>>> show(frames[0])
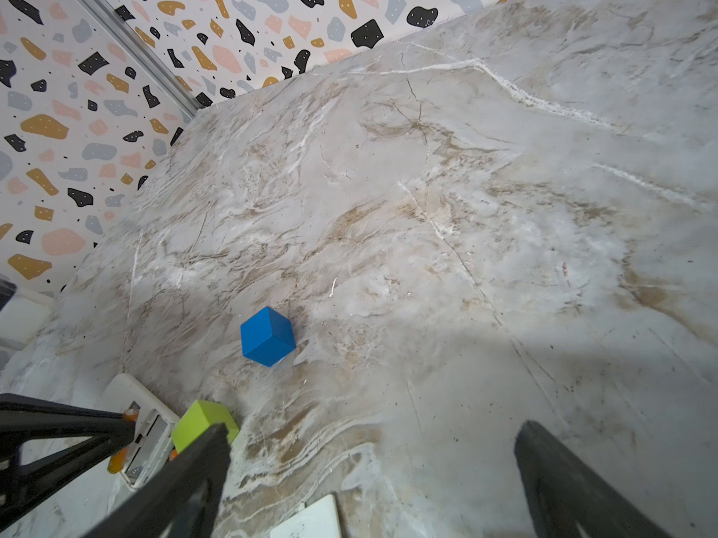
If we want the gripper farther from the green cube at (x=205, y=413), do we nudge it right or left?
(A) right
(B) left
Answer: A
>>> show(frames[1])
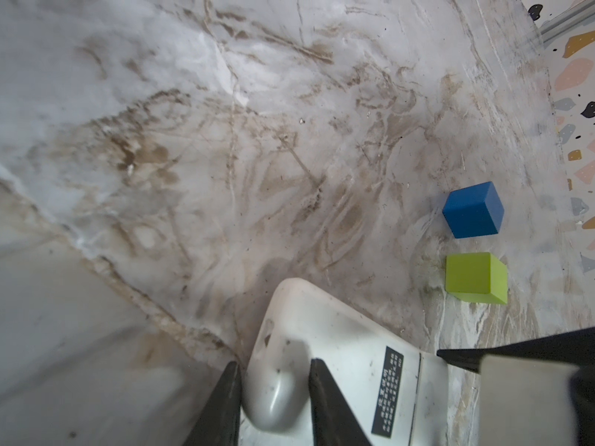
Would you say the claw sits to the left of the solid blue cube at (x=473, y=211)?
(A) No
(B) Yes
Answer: B
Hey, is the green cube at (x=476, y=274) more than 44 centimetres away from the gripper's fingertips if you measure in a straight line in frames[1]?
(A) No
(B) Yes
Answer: A
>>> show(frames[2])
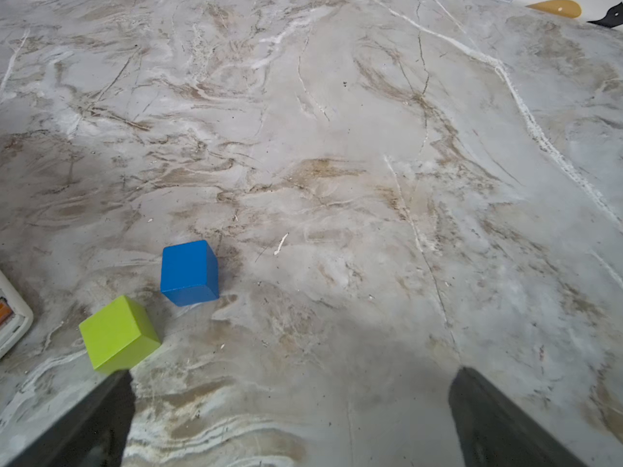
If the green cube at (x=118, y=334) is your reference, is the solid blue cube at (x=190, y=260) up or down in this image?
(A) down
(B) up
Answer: B
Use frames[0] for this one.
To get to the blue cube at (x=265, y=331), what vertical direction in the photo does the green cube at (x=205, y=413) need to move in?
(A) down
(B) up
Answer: B
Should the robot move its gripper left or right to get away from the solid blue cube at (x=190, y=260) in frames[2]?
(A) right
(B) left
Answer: A
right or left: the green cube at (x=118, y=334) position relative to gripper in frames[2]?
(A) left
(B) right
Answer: A
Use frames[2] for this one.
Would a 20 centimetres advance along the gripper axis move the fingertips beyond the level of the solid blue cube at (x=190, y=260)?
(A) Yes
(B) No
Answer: A
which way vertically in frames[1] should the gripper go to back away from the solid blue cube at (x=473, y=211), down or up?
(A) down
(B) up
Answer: A
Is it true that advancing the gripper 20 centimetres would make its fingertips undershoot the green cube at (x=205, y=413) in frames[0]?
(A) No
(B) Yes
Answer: A
